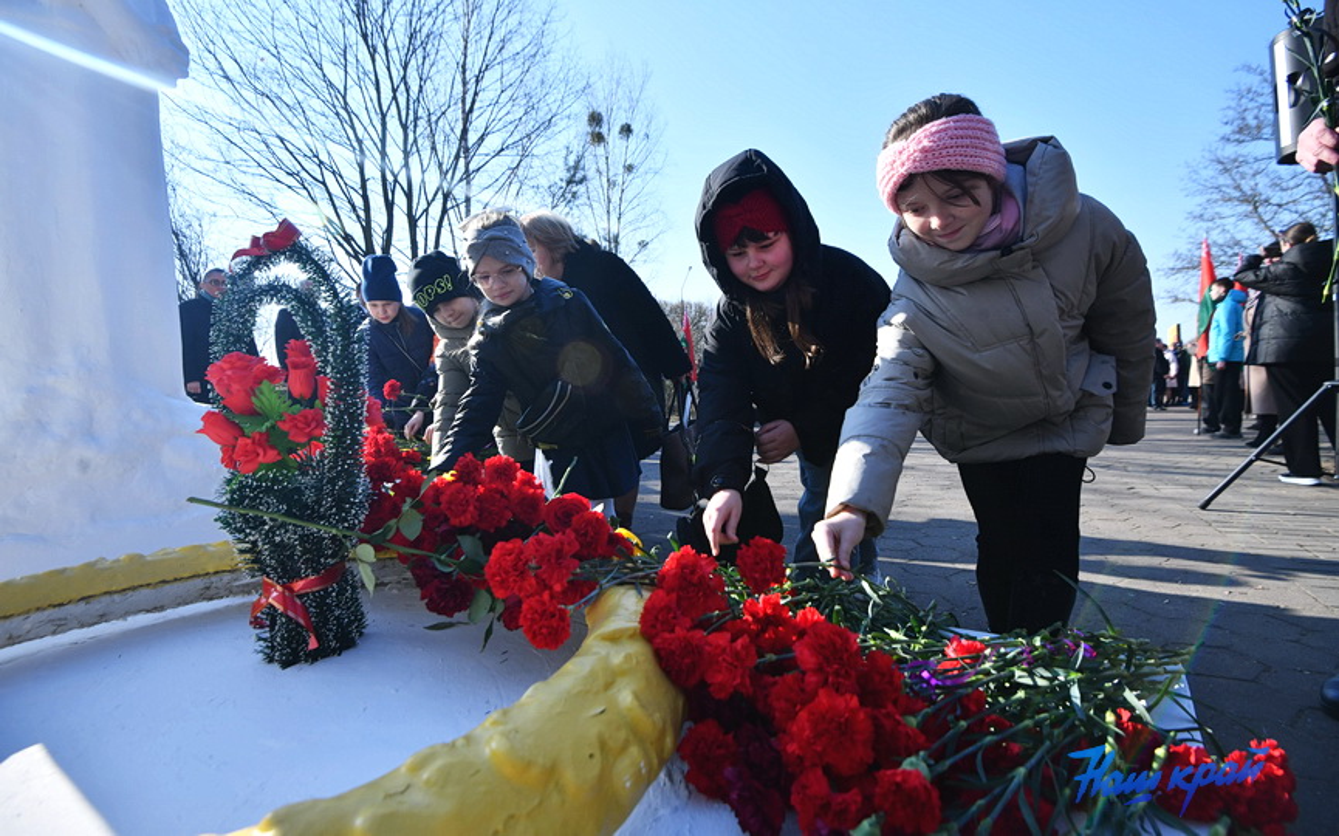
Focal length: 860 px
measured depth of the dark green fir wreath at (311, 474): 109 cm.
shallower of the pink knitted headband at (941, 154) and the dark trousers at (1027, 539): The pink knitted headband.
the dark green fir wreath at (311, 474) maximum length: 56 cm.
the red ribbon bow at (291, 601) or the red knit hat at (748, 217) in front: The red ribbon bow.
